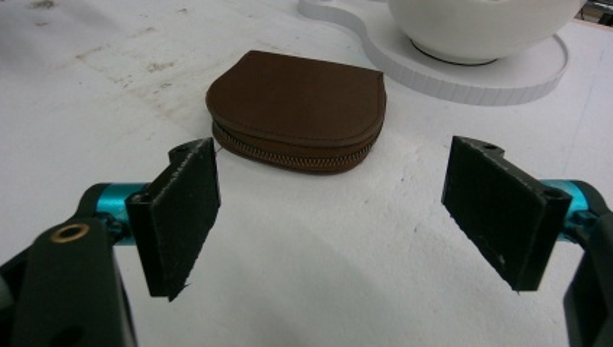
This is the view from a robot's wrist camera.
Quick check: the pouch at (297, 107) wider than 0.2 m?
no
